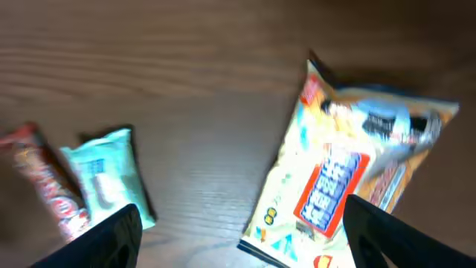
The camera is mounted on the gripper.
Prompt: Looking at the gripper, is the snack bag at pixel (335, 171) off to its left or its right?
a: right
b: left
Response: a

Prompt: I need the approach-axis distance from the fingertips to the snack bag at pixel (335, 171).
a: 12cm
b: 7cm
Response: a

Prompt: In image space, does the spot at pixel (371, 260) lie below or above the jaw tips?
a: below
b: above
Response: a

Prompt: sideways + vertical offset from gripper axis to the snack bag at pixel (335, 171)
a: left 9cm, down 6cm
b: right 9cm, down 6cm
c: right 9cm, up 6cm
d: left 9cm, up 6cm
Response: b

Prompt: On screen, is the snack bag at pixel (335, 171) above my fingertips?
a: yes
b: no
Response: a

